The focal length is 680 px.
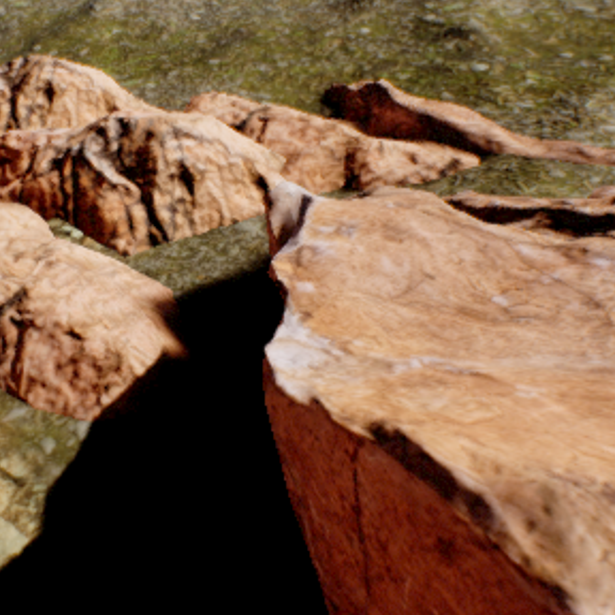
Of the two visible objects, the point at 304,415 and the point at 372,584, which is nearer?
the point at 372,584

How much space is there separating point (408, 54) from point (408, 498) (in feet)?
177

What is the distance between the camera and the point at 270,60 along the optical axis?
61.4m

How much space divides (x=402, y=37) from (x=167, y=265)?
3816 centimetres

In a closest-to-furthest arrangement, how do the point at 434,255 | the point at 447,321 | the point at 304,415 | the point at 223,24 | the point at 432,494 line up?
the point at 432,494 < the point at 304,415 < the point at 447,321 < the point at 434,255 < the point at 223,24

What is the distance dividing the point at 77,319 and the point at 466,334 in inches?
638

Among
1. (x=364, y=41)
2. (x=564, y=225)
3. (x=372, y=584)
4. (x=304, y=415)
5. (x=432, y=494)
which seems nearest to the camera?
(x=432, y=494)

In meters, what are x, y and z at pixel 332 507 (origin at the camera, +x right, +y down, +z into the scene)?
(0.37, 4.02, 14.65)

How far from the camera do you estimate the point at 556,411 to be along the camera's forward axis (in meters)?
15.2

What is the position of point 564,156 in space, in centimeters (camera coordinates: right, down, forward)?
(1423, -880, 4206)

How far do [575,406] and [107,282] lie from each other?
73.0 ft

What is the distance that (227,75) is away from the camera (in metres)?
59.2

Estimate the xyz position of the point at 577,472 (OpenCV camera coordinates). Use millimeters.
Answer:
(4225, 2625, 12429)

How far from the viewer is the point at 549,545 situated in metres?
11.0

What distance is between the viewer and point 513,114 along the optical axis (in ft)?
160

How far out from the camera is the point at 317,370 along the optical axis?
1728cm

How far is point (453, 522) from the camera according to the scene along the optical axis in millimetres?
11760

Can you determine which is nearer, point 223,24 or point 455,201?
point 455,201

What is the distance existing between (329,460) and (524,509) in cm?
418

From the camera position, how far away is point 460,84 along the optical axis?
5374cm

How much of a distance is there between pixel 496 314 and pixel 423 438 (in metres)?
10.6

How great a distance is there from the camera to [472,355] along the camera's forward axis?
63.0 feet

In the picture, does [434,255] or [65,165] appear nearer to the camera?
[434,255]
